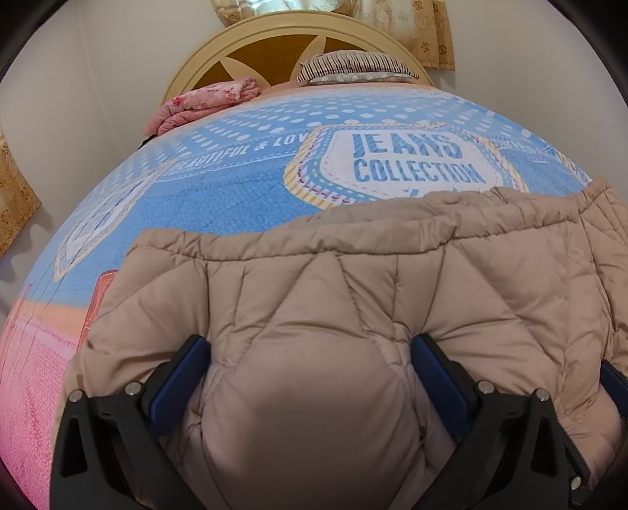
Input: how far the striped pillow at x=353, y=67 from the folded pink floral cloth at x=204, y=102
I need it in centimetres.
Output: It's about 75.6 cm.
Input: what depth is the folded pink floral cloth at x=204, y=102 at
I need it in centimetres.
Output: I'd say 84.0 cm.
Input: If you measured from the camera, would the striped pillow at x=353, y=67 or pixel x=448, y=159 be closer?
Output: Pixel x=448, y=159 is closest.
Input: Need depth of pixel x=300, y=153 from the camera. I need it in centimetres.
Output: It's 33.4 cm away.
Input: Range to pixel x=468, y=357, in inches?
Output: 3.4 in.
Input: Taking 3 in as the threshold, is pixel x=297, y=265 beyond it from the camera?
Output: Yes
